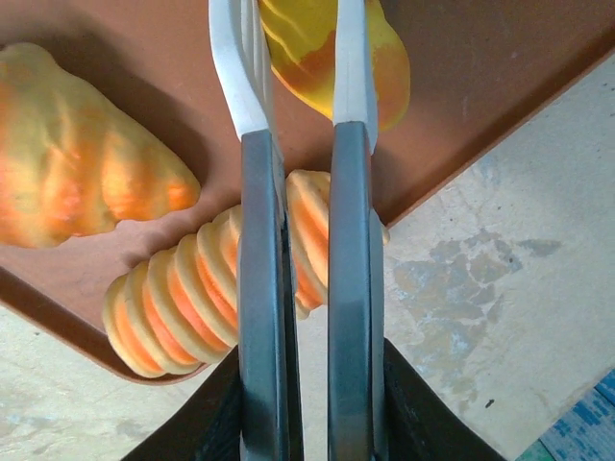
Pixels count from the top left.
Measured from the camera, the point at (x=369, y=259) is 6.9 cm away.
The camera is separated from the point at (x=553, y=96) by 19.2 cm.
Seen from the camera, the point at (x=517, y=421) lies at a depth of 32.6 cm.
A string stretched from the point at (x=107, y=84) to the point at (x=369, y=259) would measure 15.5 cm.
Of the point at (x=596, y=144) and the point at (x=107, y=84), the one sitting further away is the point at (x=596, y=144).
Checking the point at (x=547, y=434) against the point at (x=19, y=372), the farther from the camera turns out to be the point at (x=547, y=434).
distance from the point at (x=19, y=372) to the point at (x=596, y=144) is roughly 37.2 cm
